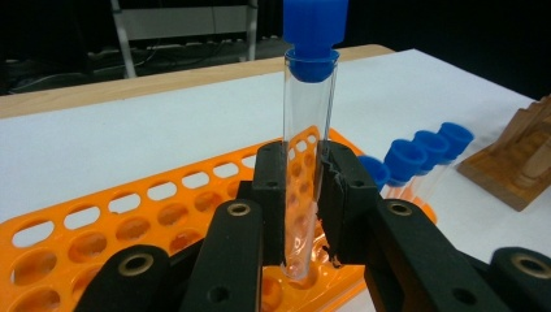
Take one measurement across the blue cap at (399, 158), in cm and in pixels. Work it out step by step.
Physical size ≈ 1.5 cm
Edges: (390, 149), (414, 173)
Size in the image = √((414 − 390)² + (173 − 149)²) = 34 px
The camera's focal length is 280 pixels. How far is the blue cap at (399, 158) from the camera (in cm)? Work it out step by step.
Depth = focal length × physical size ÷ size in the image = 280 × 1.5 ÷ 34 = 12.4 cm
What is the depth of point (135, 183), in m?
0.182
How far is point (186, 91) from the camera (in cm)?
37.6
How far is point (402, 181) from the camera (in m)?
0.130
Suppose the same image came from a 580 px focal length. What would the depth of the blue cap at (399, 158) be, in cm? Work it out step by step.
Depth = focal length × physical size ÷ size in the image = 580 × 1.5 ÷ 34 = 25.6 cm
